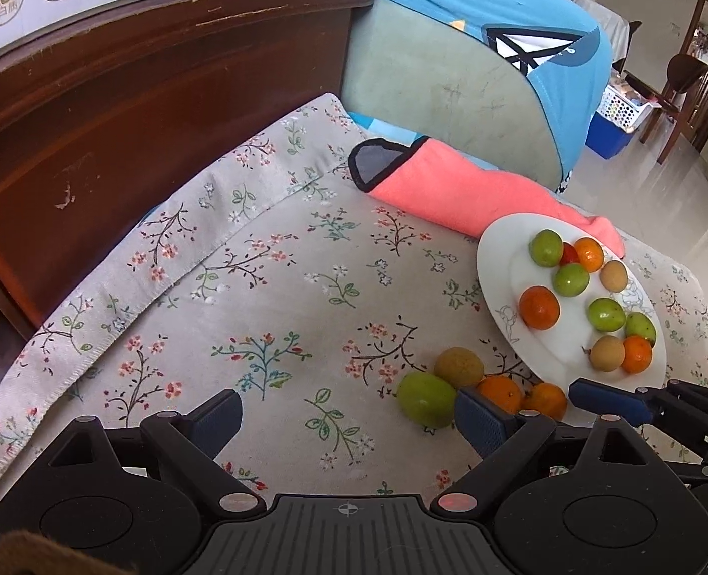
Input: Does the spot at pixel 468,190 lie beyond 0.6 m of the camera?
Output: no
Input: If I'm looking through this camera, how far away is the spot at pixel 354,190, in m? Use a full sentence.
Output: The depth at the spot at pixel 354,190 is 0.340 m.
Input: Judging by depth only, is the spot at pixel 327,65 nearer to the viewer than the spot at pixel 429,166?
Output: no
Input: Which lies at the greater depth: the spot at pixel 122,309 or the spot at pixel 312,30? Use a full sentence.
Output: Between the spot at pixel 122,309 and the spot at pixel 312,30, the one lying at greater depth is the spot at pixel 312,30.
